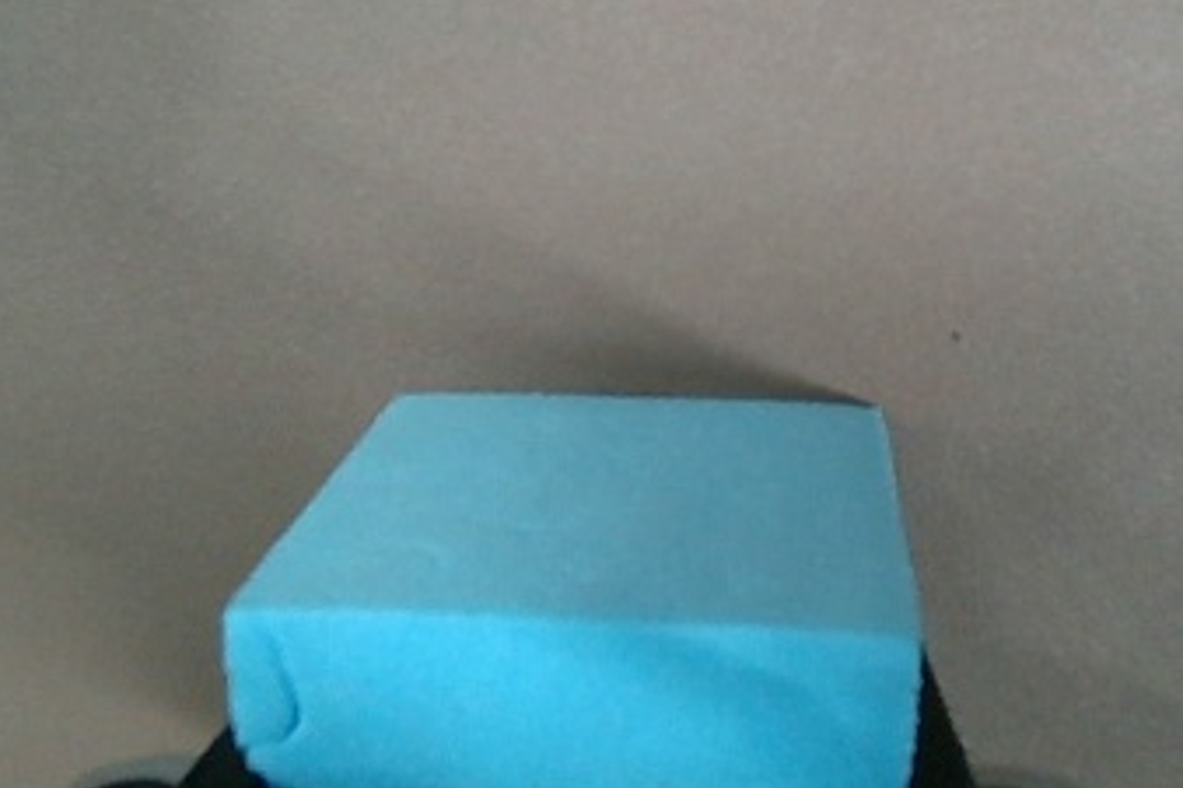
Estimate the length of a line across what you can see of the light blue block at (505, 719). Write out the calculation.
Actual span ≈ 6.0 cm
Edges: (236, 719), (911, 719)
Span in the image = 911 − 236 = 675 px
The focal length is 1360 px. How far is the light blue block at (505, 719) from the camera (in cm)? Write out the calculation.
Depth = focal length × actual span ÷ span in the image = 1360 × 6.0 ÷ 675 = 12.1 cm
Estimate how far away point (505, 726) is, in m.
0.117
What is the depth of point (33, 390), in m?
0.182
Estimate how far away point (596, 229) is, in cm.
17.1
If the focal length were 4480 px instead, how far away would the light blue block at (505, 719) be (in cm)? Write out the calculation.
Depth = focal length × actual span ÷ span in the image = 4480 × 6.0 ÷ 675 = 39.8 cm
